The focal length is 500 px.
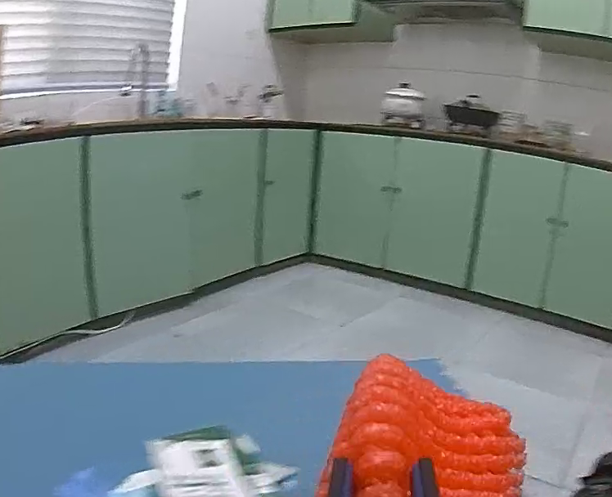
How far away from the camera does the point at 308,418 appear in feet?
1.44

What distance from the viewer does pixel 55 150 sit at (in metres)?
1.59

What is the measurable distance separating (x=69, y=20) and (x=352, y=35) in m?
1.68

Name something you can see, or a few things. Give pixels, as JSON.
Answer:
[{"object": "orange foam fruit net", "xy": [431, 449]}]

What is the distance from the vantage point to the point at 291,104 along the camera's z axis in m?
3.31

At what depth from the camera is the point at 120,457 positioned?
375mm

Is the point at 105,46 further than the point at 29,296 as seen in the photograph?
Yes

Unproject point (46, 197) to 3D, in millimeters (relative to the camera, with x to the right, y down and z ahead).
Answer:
(-905, -216, 1590)

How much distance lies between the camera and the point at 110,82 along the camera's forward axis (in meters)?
2.26

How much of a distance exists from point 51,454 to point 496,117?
7.948ft

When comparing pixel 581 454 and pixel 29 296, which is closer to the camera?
pixel 581 454

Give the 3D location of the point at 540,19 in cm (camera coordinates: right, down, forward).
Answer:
(102.6, -114.0, 202.0)

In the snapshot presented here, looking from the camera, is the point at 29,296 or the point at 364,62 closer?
the point at 29,296

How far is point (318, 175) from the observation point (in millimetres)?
2792

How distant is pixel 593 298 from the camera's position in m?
1.96

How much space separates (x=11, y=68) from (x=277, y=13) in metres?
1.68

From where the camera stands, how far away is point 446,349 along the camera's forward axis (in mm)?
1807

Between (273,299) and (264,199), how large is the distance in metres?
0.53
